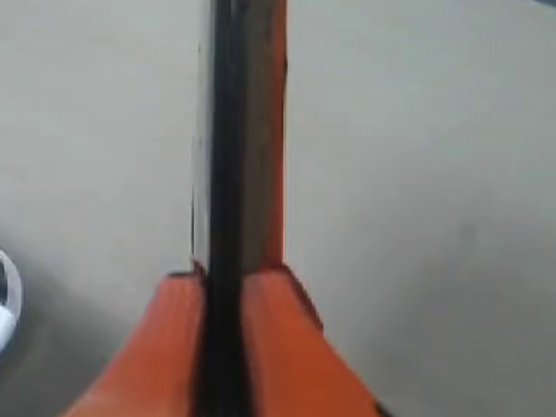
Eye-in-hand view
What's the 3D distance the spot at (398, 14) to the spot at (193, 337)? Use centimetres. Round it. 45 centimetres
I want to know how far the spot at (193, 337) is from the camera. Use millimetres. 95 millimetres
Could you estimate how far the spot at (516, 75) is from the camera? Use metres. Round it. 0.48 metres
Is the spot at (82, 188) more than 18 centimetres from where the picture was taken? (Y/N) Y
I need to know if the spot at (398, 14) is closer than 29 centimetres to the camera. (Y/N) N
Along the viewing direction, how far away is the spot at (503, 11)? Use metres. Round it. 0.51 metres
